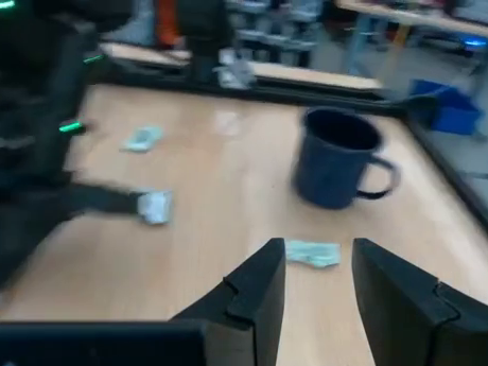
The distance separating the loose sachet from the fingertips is 244 millimetres.
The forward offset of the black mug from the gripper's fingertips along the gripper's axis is 255 millimetres.
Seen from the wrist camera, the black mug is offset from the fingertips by 49 millimetres to the right.
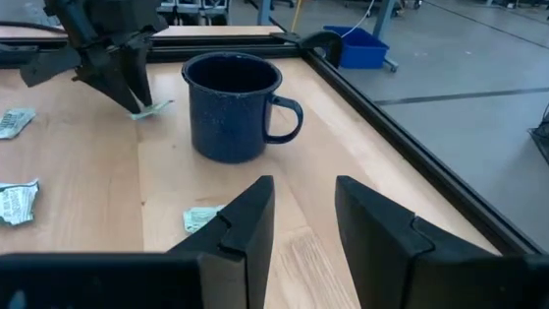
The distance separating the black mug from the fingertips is 200 millimetres.
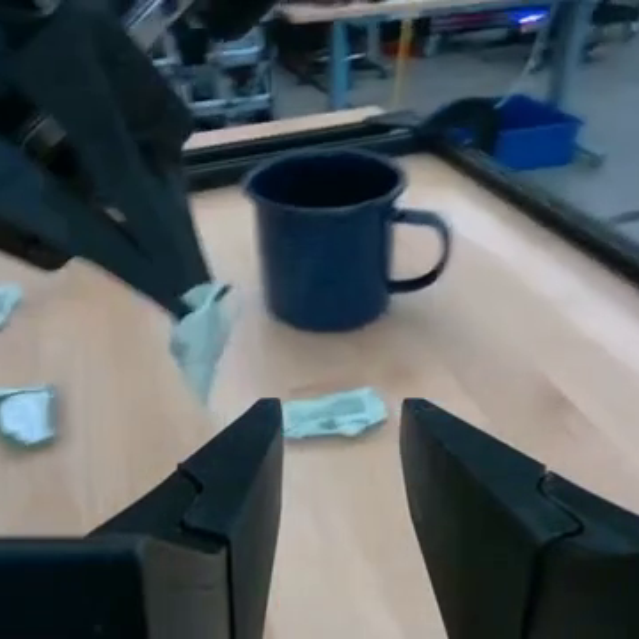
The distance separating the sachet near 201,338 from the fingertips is 41 millimetres.
